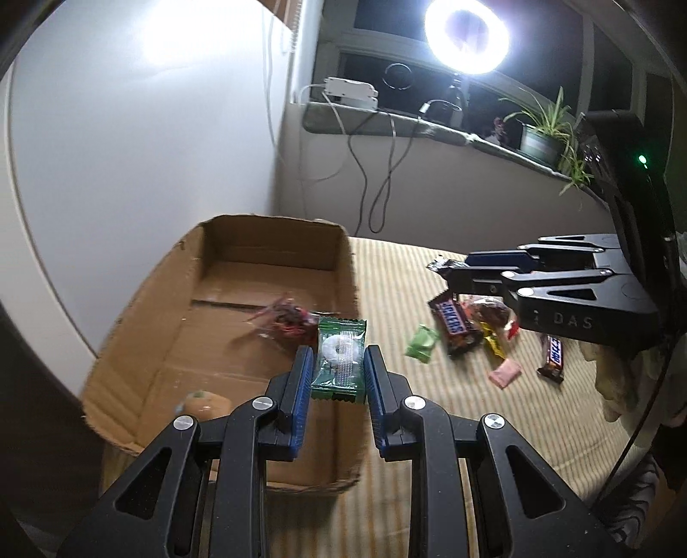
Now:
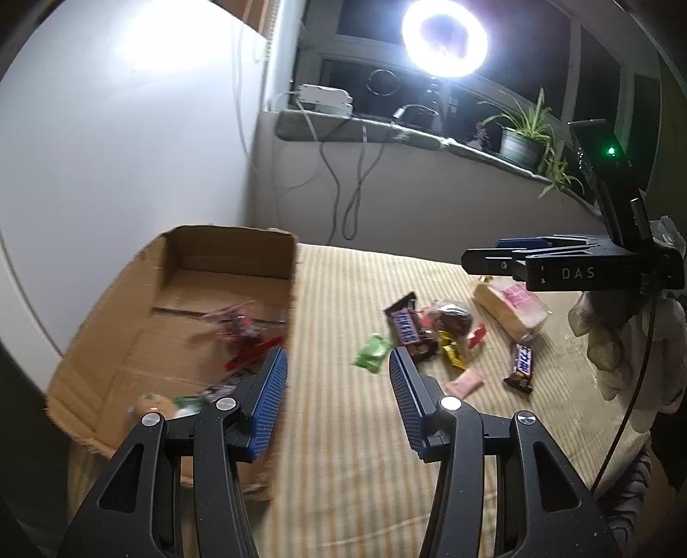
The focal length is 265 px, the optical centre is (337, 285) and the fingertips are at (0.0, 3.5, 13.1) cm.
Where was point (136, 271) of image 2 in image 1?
[175, 261]
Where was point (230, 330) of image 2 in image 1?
[293, 322]
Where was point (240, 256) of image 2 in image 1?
[283, 246]
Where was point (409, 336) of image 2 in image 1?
[456, 327]
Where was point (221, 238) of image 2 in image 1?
[264, 228]
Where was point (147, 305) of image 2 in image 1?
[187, 298]
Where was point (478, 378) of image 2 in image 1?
[516, 367]
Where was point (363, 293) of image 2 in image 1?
[407, 286]
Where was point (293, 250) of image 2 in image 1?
[341, 241]
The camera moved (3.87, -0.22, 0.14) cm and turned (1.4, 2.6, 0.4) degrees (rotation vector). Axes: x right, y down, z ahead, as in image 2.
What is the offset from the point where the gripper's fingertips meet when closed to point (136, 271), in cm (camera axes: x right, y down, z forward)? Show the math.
In image 1: (175, 261)
Lens distortion: too large to triangulate
Depth ≈ 21.5 cm
Right of the camera ≈ -20.7 cm
Down from the camera ≈ -1.5 cm
From the fingertips = (right, down, depth) - fingertips = (-20.7, -1.5, 21.5) - (0.0, 3.5, 13.1) = (-20.7, -5.0, 8.4) cm
Would closing now pinch that exact spot? no
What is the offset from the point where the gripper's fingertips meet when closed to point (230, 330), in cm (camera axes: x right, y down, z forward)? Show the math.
In image 1: (293, 322)
Lens distortion: too large to triangulate
Depth ≈ 20.4 cm
Right of the camera ≈ -8.9 cm
Down from the camera ≈ 3.7 cm
From the fingertips = (right, down, depth) - fingertips = (-8.9, 3.7, 20.4) - (0.0, 3.5, 13.1) = (-8.9, 0.2, 7.3) cm
Would closing now pinch that exact spot? no
